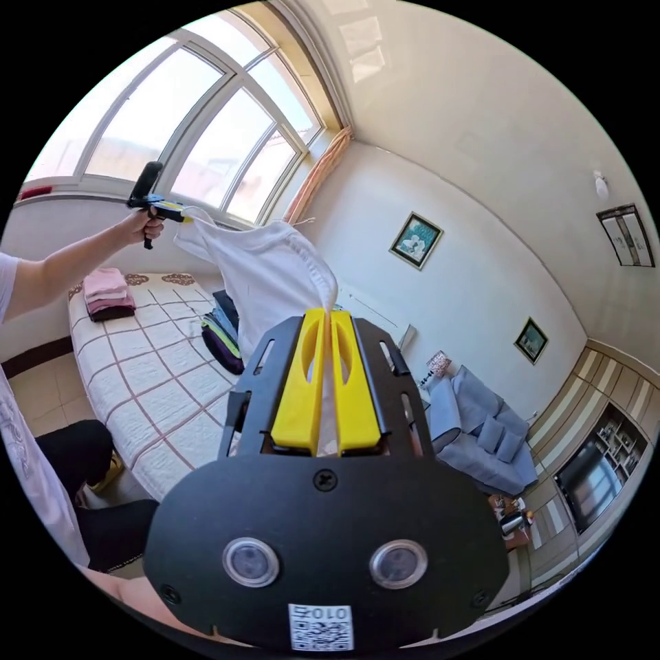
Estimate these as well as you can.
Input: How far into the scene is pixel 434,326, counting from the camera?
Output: Approximately 89.2 inches.
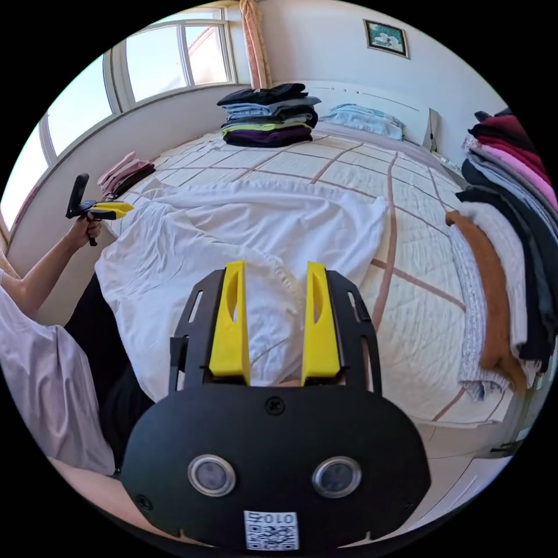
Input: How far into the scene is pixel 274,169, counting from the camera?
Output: Approximately 15.1 inches.
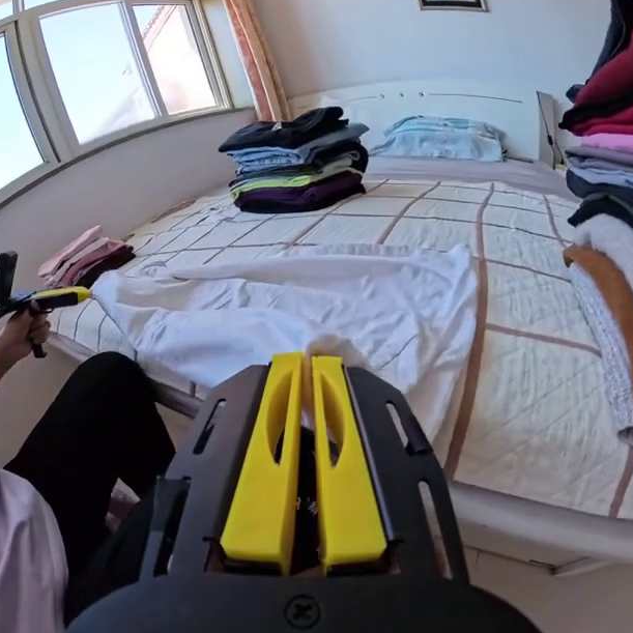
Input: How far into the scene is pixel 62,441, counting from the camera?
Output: Approximately 13.2 inches.
